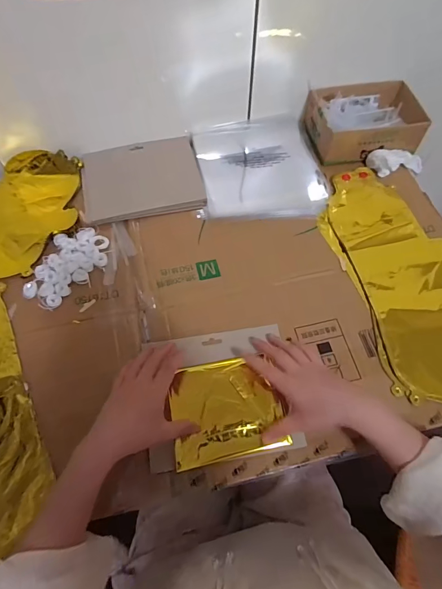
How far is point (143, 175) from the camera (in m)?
0.633
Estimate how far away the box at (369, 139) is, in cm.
66.7
